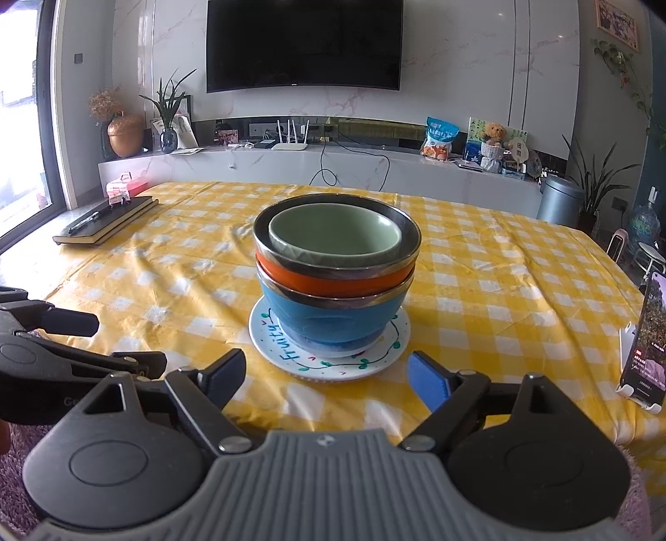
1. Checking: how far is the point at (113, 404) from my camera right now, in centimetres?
6.9 centimetres.
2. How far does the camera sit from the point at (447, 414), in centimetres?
6.9 centimetres.
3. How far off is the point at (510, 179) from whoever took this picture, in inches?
57.6 inches.
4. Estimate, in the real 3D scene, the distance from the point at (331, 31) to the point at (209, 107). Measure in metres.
0.976 metres.
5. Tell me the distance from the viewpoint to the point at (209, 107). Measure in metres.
1.797 metres.
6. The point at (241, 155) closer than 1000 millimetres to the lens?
No.
